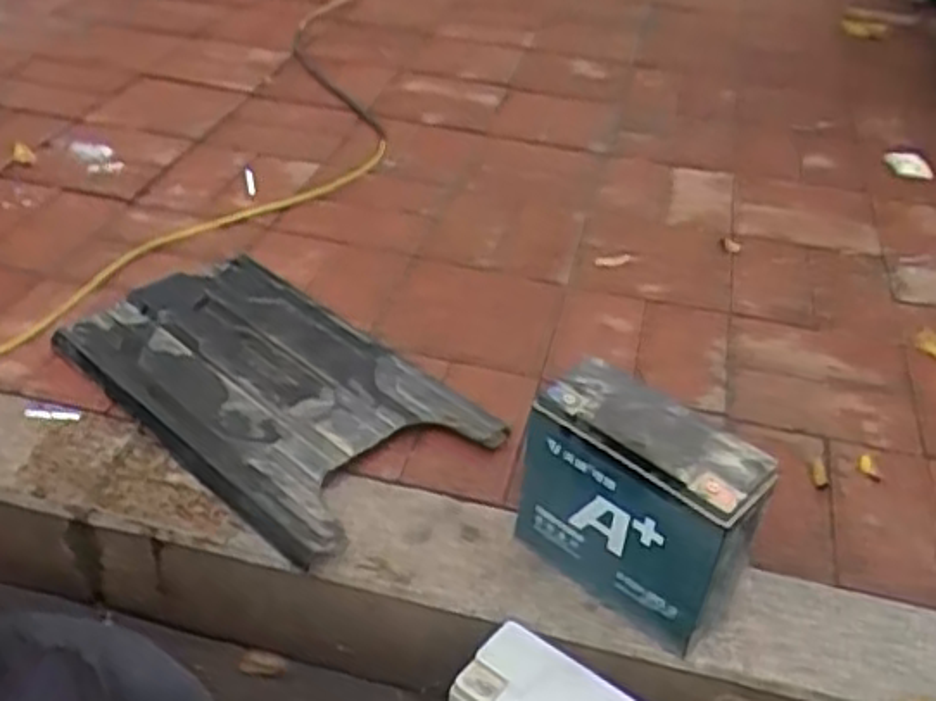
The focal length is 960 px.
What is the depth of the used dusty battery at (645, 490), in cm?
77.4
